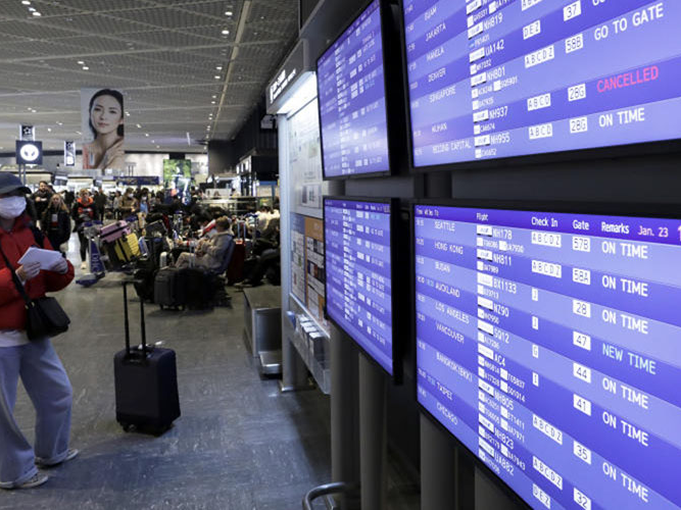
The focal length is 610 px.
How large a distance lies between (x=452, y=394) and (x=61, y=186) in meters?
36.8

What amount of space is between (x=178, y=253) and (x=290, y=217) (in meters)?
6.75

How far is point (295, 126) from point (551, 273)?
12.5 ft

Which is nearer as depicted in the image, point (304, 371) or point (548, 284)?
point (548, 284)

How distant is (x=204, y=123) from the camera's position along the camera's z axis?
22.6 meters

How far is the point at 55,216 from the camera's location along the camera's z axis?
11109 mm

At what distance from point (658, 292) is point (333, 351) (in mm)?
2240

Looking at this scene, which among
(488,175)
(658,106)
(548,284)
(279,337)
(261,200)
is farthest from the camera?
(261,200)

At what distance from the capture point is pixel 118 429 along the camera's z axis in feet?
14.5

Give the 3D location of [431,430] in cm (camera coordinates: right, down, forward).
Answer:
(26, 50, 174)

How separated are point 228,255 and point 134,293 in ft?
7.64

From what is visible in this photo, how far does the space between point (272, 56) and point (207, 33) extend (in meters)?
2.03

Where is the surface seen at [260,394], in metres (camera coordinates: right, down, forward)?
(-0.67, 1.17, 5.15)

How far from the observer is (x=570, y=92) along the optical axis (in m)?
1.00

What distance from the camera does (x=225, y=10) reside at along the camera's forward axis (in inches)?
335

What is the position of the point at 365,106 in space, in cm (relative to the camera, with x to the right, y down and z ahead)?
(8, -51, 213)

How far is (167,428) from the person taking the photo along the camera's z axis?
14.4 ft

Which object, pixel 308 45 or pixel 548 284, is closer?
pixel 548 284

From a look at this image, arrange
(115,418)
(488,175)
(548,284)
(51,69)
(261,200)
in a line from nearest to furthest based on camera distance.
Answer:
(548,284), (488,175), (115,418), (51,69), (261,200)

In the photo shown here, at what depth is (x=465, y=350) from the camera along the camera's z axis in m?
1.38

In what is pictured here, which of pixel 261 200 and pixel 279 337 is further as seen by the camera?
pixel 261 200

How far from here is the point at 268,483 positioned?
3.60 meters

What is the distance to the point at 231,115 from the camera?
20399 mm
